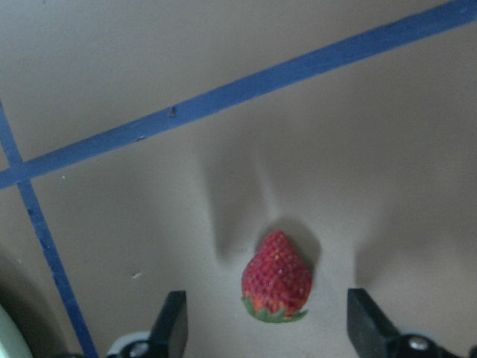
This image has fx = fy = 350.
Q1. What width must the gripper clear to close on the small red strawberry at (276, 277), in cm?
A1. about 3.1 cm

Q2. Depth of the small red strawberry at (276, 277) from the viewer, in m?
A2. about 0.150 m

